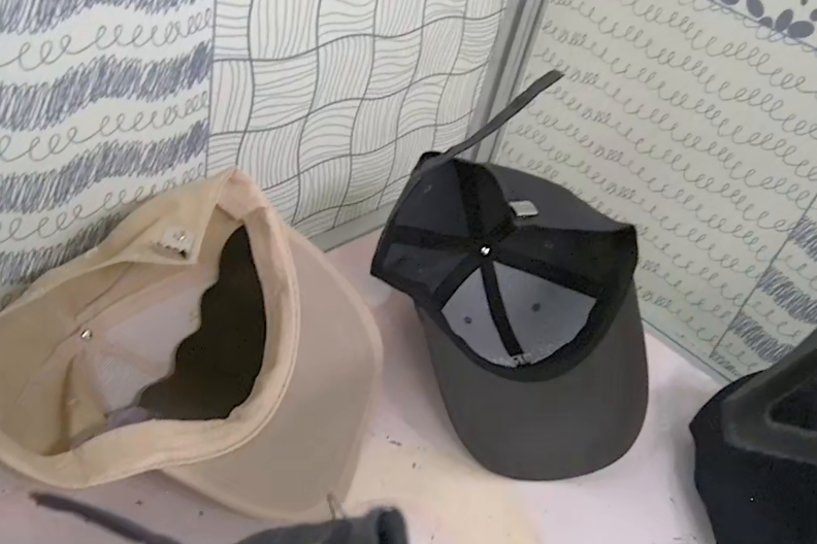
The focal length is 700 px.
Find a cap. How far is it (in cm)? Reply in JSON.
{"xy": [510, 263], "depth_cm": 65.4}
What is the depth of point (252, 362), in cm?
48.8
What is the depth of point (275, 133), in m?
0.582
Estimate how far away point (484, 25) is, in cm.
73.2
